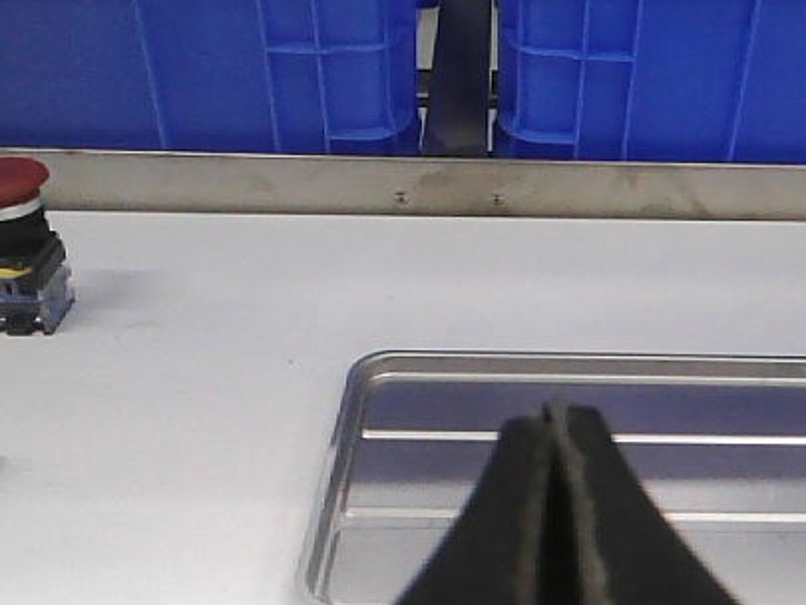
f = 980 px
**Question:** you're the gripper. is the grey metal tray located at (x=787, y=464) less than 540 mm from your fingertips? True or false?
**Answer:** True

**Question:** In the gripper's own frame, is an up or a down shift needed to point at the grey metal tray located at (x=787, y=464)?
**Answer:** Down

